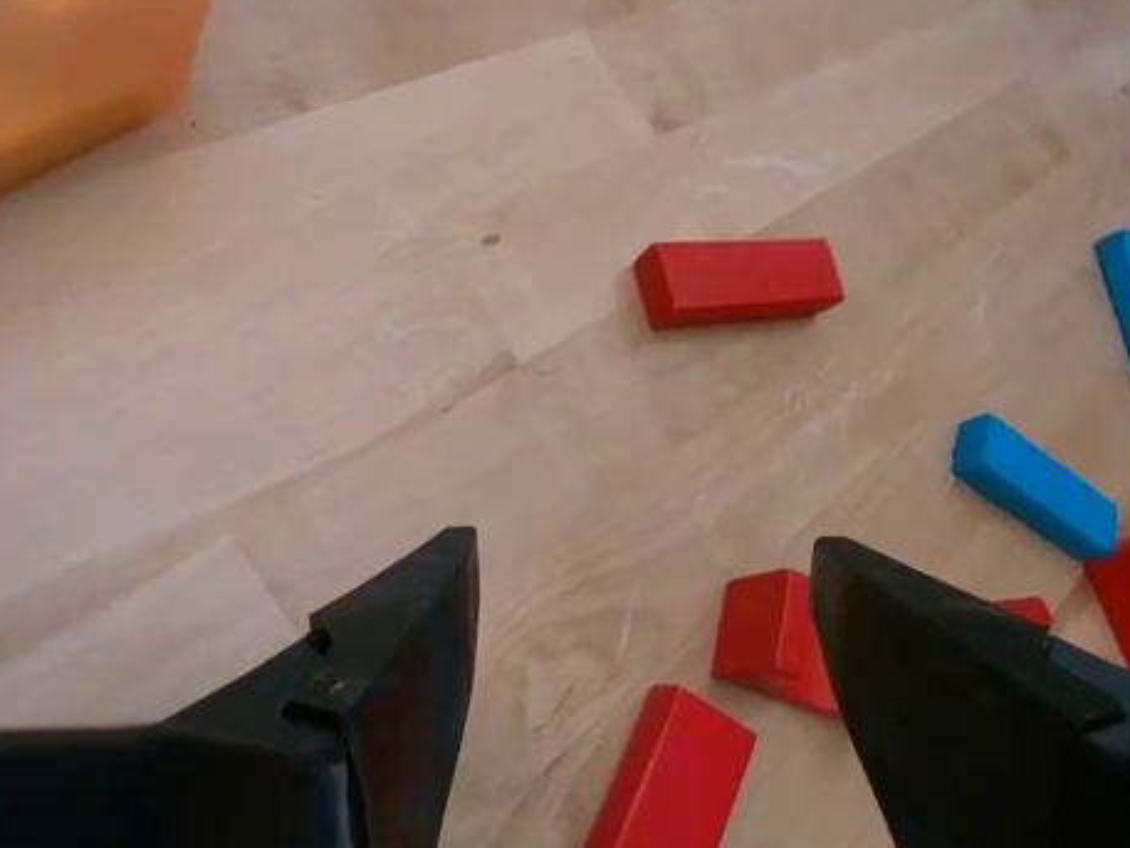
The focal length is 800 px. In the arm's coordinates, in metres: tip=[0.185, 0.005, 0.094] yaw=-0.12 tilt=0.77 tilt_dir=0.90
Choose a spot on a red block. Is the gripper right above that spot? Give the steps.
Red block: at (661, 822)
Going straight down, the gripper lands at: (418, 623)
Offset right in the picture ≈ 0.062 m
Offset up in the picture ≈ -0.049 m
Picture right, in the arm's axes = (cos(yaw), sin(yaw)) = (cos(-0.12), sin(-0.12)) = (0.993, -0.120)
Picture up, in the arm's axes = (-sin(yaw), cos(yaw)) = (0.120, 0.993)
Move = offset right × picture right + offset up × picture up = 0.062 × (0.993, -0.120) + (-0.049) × (0.120, 0.993) = (0.056, -0.056) m
Target = tip + move = (0.185, 0.005) + (0.056, -0.056) = (0.241, -0.051) m
Distance to move = √(0.056² + (-0.056)²) = 0.079 m
Lined up (within 0.02 m)? 0.079 ≥ 0.02, so no
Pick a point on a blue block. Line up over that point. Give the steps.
Blue block: at (1002, 466)
Going straight down, the gripper lands at: (418, 623)
Offset right in the picture ≈ 0.217 m
Offset up in the picture ≈ 0.063 m
Picture right, in the arm's axes = (cos(yaw), sin(yaw)) = (cos(-0.12), sin(-0.12)) = (0.993, -0.120)
Picture up, in the arm's axes = (-sin(yaw), cos(yaw)) = (0.120, 0.993)
Move = offset right × picture right + offset up × picture up = 0.217 × (0.993, -0.120) + 0.063 × (0.120, 0.993) = (0.223, 0.037) m
Target = tip + move = (0.185, 0.005) + (0.223, 0.037) = (0.408, 0.042) m
Distance to move = √(0.223² + 0.037²) = 0.226 m
Lined up to begin with (within 0.02 m)? 0.226 ≥ 0.02, so no
